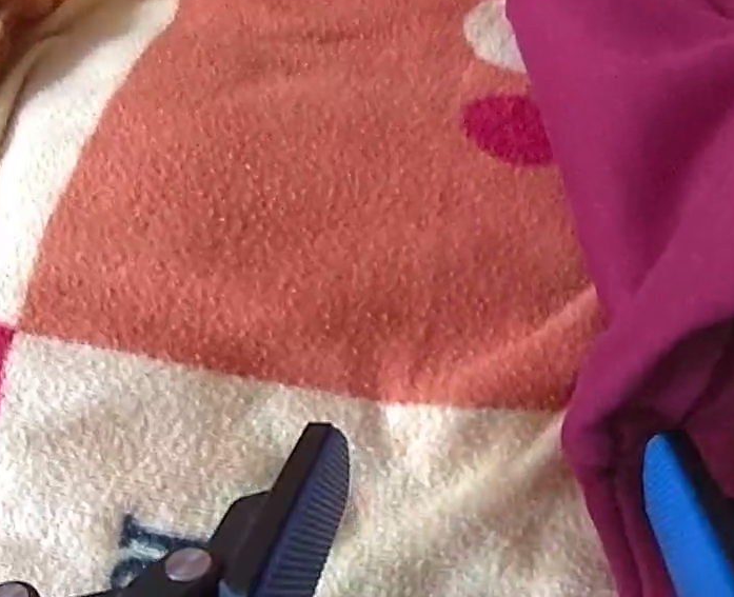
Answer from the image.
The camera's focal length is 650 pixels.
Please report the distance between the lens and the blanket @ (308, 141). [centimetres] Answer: 17.2 centimetres.
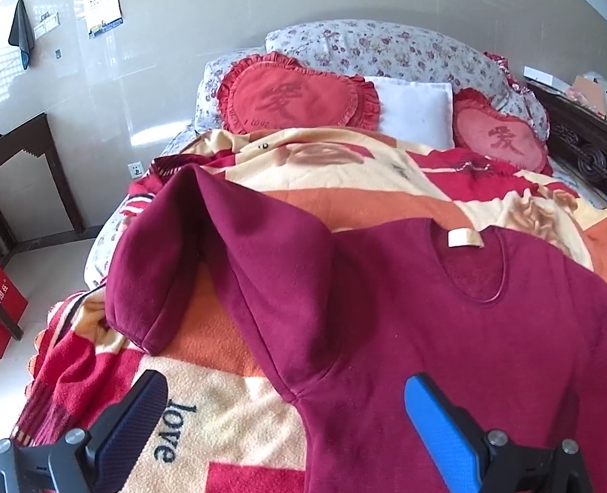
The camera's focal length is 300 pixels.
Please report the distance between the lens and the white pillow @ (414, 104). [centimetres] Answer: 75.5 centimetres.
